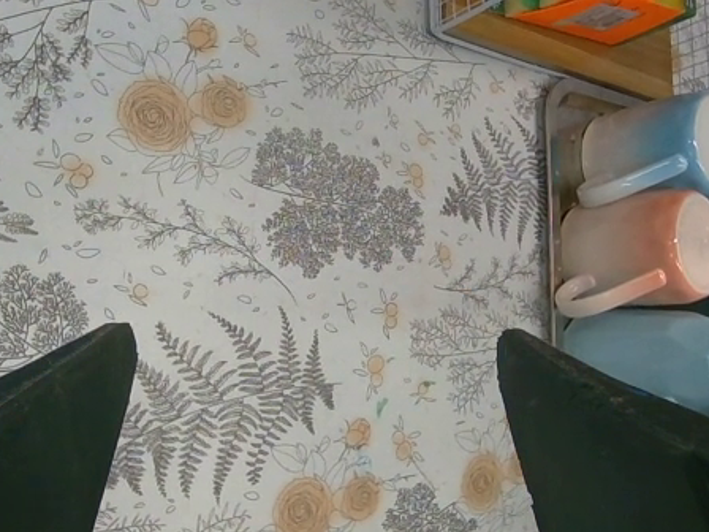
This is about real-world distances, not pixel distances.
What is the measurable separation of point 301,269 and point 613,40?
0.345 metres

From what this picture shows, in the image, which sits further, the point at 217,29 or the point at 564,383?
the point at 217,29

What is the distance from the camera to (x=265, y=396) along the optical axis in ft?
1.144

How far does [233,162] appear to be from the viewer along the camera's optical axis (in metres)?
0.346

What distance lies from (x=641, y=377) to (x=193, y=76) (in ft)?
1.179

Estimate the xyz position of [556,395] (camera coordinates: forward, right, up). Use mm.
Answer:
(116, 37, -24)

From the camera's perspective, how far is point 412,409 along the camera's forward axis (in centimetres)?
41.0

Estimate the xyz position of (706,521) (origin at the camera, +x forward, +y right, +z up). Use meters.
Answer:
(0.072, 0.040, -0.029)

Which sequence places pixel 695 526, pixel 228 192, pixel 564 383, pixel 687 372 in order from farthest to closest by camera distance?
1. pixel 687 372
2. pixel 228 192
3. pixel 564 383
4. pixel 695 526

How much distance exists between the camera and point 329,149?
38.5 cm

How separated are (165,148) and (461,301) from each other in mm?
228

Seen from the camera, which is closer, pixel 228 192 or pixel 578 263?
pixel 228 192

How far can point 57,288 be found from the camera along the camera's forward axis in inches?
11.37

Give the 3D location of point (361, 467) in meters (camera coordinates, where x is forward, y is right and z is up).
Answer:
(0.384, 0.004, -0.125)

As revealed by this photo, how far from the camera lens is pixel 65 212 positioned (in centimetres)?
29.3

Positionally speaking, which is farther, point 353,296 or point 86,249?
point 353,296

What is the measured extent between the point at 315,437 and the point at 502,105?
28.4 cm

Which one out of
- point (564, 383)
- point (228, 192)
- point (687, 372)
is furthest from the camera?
point (687, 372)

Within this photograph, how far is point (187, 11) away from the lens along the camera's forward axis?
1.101 ft

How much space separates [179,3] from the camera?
333 mm

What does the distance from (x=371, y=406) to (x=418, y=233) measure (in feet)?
0.388

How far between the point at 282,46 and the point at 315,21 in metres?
0.032

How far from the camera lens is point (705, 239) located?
456mm
